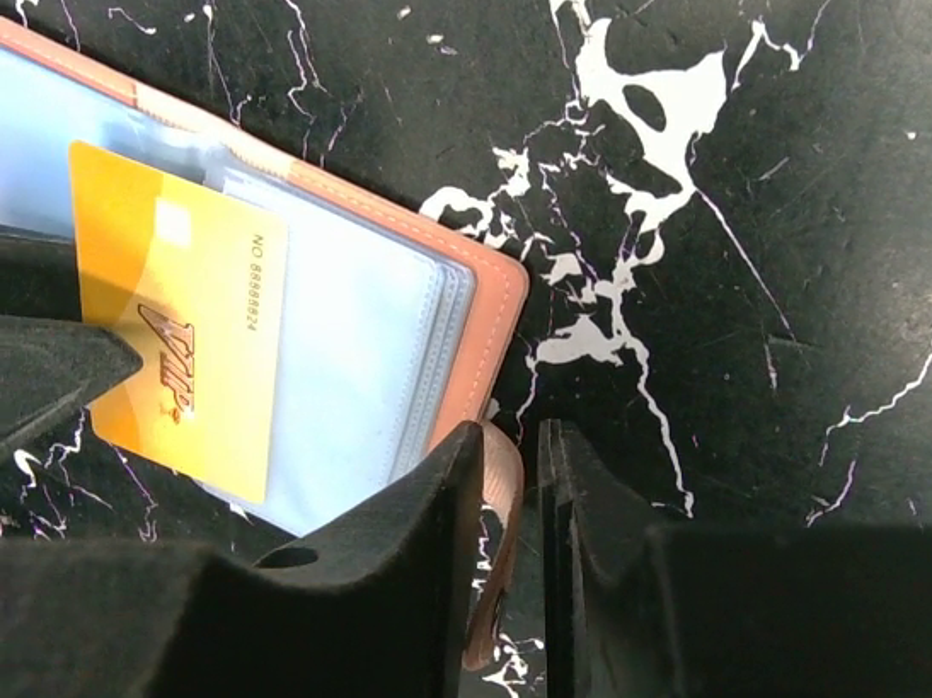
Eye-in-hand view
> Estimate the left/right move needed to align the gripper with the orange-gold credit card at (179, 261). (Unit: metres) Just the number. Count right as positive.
-0.075
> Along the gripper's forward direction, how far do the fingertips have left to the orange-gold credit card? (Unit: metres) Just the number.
0.033
